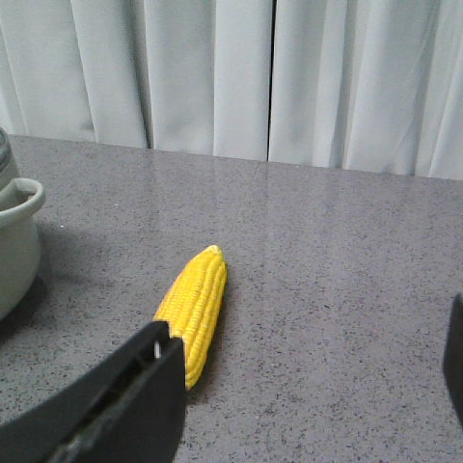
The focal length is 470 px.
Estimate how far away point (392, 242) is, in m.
0.591
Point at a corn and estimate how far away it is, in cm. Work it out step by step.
Pixel: (191, 304)
Edges: (160, 305), (216, 321)
Apparent size = √((216 − 160)² + (321 − 305)²) = 58 px
Physical size ≈ 4.7 cm
Depth = focal length × physical size / apparent size = 470 × 4.7 / 58 = 38.1 cm
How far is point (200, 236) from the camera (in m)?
0.566
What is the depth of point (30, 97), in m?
0.769
